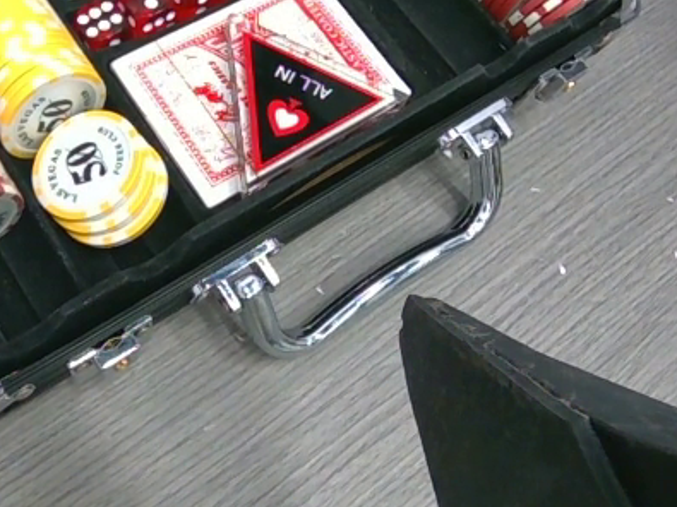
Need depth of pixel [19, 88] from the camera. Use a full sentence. The camera sees pixel [19, 88] at a depth of 217 mm.
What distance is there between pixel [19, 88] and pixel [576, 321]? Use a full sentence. The real-world distance between pixel [19, 88] and pixel [576, 321] is approximately 214 mm.
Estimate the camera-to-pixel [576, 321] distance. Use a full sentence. In this image, the depth of pixel [576, 321] is roughly 294 mm.
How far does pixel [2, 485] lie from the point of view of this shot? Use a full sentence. Seen from the camera, pixel [2, 485] lies at a depth of 219 mm.
